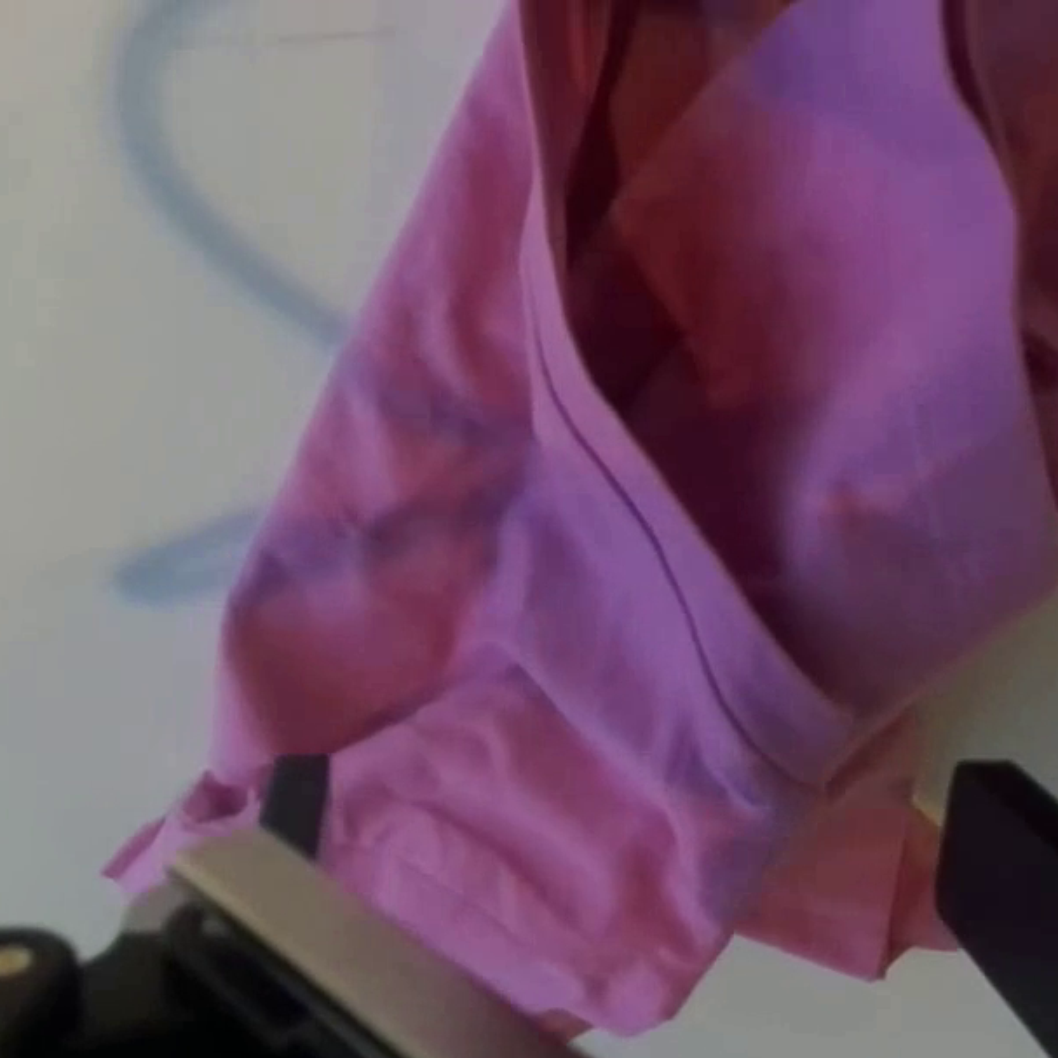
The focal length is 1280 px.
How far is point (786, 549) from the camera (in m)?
0.189
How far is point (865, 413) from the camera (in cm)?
17.7
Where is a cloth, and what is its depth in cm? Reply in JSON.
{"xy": [471, 577], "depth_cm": 25.0}
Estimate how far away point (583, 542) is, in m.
0.223
